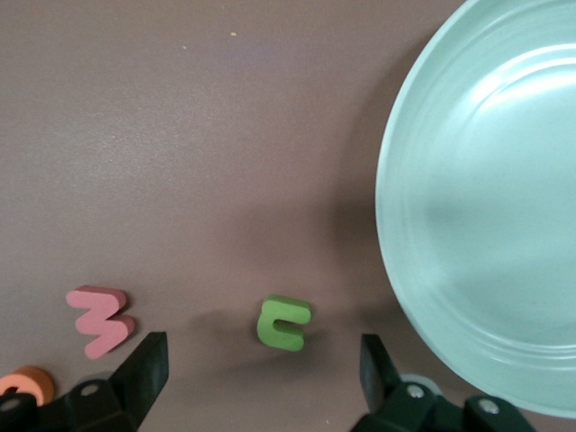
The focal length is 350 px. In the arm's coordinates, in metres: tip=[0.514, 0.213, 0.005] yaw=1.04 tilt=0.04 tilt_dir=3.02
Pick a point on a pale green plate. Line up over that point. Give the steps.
Pale green plate: pixel (477, 180)
Going straight down, the gripper lands at: (268, 338)
Offset right in the picture ≈ 0.099 m
Offset up in the picture ≈ 0.076 m
Picture right, in the arm's axes = (cos(yaw), sin(yaw)) = (cos(1.04), sin(1.04)) = (0.506, 0.862)
Picture up, in the arm's axes = (-sin(yaw), cos(yaw)) = (-0.862, 0.506)
Move = offset right × picture right + offset up × picture up = 0.099 × (0.506, 0.862) + 0.076 × (-0.862, 0.506) = (-0.015, 0.124) m
Target = tip + move = (0.514, 0.213) + (-0.015, 0.124) = (0.499, 0.337) m
Length of the move = √((-0.015)² + 0.124²) = 0.125 m
Lined up to begin with (within 0.02 m)? 0.125 ≥ 0.02, so no
